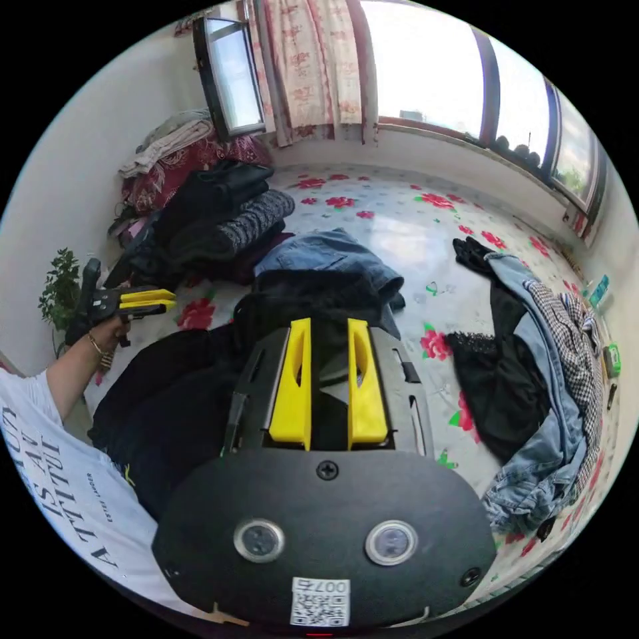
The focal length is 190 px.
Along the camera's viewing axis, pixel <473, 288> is 49.1 cm out.
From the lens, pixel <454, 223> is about 71.2 cm away.
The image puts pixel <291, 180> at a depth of 114.6 cm.
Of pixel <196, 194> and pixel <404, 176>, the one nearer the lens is pixel <196, 194>.
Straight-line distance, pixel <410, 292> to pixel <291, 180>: 128.1 cm.
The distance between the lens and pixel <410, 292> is 50.1 cm.
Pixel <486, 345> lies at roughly 38.4 cm from the camera.
